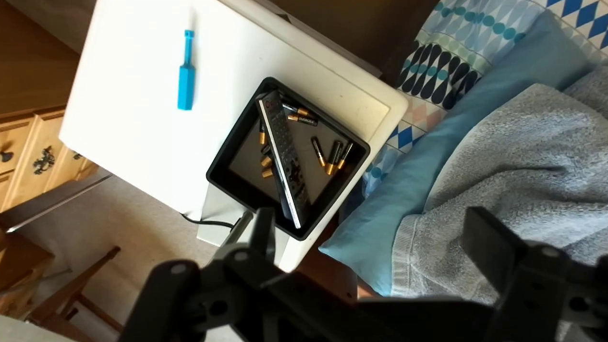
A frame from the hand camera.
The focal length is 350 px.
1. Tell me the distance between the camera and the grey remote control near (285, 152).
roughly 47 cm
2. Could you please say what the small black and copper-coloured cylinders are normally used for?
Powering small electronic devices.
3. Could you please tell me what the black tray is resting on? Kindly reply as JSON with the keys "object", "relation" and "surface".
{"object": "black tray", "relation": "on", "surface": "white table"}
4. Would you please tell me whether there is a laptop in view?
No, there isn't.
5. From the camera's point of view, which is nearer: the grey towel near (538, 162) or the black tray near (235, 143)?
the grey towel
